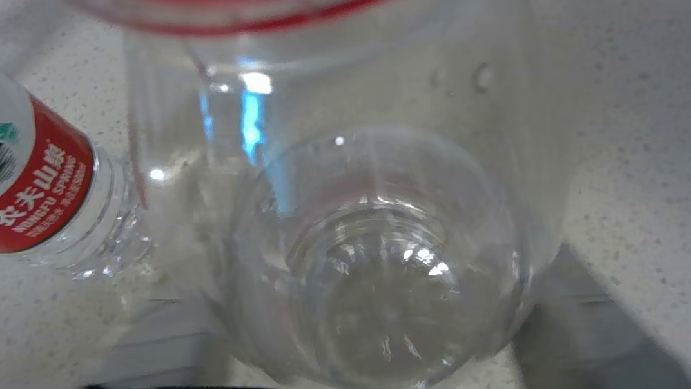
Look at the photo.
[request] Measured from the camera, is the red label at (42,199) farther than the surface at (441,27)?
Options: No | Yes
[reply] No
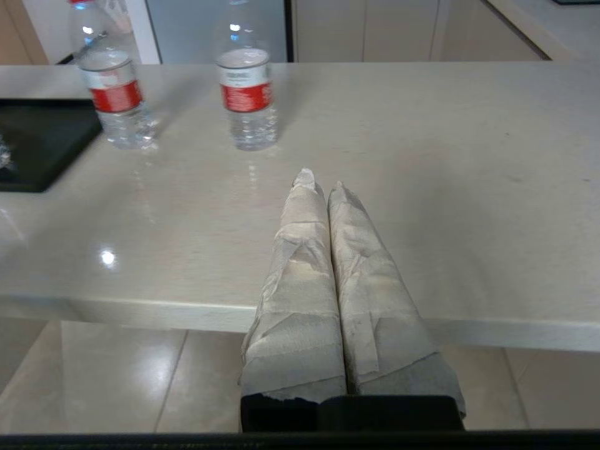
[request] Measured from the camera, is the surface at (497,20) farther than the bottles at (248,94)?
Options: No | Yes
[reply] Yes
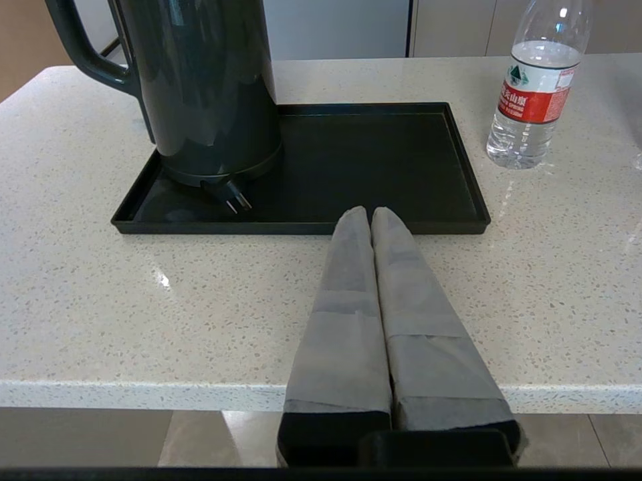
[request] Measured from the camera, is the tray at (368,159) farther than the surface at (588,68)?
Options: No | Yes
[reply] No
